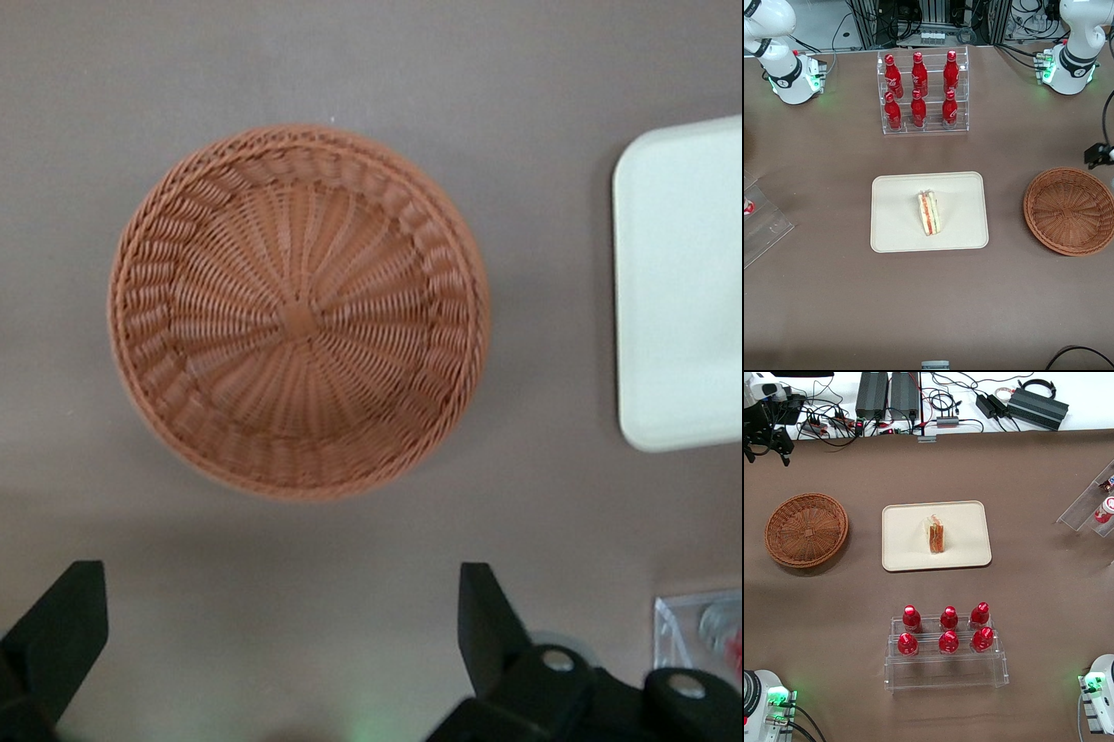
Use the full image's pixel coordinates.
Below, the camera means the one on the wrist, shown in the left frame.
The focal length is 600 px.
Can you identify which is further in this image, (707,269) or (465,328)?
(707,269)

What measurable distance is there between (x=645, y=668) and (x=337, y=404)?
1.412 feet

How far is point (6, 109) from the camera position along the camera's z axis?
45.5cm

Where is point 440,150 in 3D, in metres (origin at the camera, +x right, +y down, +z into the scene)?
(0.055, -0.173, 0.478)

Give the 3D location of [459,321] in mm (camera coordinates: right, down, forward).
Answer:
(68, -38, 470)

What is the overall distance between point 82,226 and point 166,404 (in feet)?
0.536

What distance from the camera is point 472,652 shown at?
133mm

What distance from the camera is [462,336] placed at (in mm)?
470

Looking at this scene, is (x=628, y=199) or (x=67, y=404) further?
(x=67, y=404)

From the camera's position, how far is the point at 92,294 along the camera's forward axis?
0.499 metres

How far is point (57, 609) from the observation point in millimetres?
118

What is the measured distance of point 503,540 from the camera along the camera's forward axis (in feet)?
1.904

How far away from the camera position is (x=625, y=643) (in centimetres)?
61.9

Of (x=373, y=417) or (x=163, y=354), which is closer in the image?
(x=163, y=354)

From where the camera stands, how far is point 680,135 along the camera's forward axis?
1.574 ft

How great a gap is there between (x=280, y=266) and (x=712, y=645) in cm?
54.1

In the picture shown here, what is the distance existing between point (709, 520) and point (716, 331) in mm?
184
